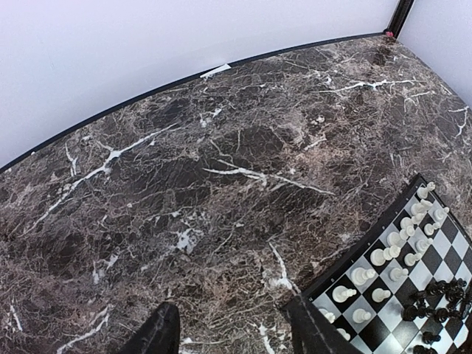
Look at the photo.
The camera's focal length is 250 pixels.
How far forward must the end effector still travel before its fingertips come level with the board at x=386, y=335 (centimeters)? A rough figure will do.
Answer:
5 centimeters
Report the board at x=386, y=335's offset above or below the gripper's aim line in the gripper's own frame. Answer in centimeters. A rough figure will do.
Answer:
down by 15 centimeters
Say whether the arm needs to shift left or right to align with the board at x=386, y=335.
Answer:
right
